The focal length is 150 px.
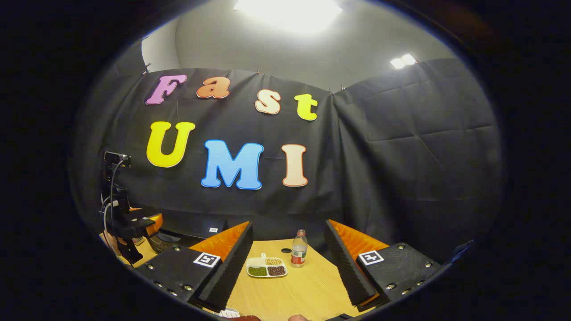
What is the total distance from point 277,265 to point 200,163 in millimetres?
680

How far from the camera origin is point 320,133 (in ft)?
3.401

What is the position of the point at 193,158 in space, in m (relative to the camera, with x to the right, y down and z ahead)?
(-0.516, -0.029, 0.679)

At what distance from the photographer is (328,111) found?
1.150 m

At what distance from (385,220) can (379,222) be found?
44mm

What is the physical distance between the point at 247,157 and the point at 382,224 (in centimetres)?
96.7

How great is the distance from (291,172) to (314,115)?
1.895 feet

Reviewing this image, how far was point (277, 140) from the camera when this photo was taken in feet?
2.927

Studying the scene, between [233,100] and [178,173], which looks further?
[233,100]

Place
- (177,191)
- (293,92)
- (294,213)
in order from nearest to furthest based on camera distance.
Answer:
(177,191), (294,213), (293,92)

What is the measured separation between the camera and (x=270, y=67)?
1087 mm

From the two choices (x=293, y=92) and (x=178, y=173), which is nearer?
(x=178, y=173)

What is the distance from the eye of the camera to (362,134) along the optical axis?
0.928 meters

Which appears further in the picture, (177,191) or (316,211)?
(316,211)

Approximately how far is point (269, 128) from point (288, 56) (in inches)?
42.44

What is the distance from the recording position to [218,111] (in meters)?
0.774

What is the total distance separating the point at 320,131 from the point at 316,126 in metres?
0.055

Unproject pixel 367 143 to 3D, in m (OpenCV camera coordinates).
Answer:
(0.565, -0.157, 0.887)

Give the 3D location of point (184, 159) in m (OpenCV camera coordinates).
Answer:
(-0.567, -0.026, 0.656)

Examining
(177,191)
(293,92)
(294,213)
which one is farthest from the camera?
(293,92)

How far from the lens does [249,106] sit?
86.6 centimetres

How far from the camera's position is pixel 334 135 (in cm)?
107.6

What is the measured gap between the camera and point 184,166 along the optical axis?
0.649 meters
